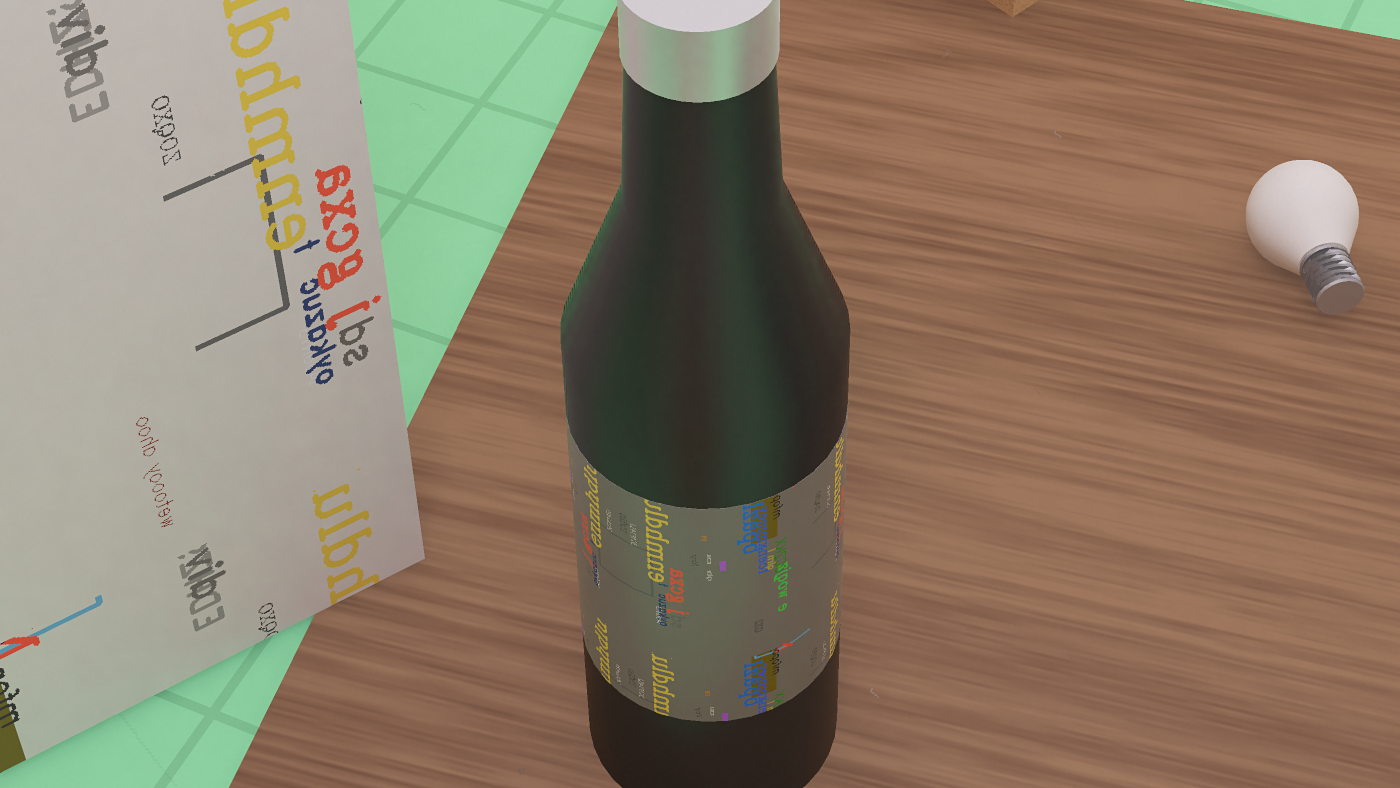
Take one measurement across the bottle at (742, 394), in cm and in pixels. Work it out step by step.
Physical size ≈ 5.8 cm
Edge pixels: (565, 394), (847, 394)
Apparent size = 847 - 565 = 282 px
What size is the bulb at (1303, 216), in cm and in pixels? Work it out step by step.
Physical size ≈ 3.5 cm
Edge pixels: (1262, 177), (1354, 266)
Apparent size = √((1354 - 1262)² + (266 - 177)²) = 128 px
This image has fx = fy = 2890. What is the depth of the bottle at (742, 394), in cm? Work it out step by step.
Depth = focal length · physical size / apparent size = 2890 · 5.8 / 282 = 59.4 cm
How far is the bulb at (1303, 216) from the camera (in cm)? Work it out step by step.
Depth = focal length · physical size / apparent size = 2890 · 3.5 / 128 = 79.0 cm
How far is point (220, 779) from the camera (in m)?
0.692
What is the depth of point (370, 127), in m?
0.844
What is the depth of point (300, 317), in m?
0.649
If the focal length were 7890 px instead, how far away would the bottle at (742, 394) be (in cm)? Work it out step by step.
Depth = focal length · physical size / apparent size = 7890 · 5.8 / 282 = 162.3 cm
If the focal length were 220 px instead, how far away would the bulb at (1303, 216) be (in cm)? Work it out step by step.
Depth = focal length · physical size / apparent size = 220 · 3.5 / 128 = 6.0 cm
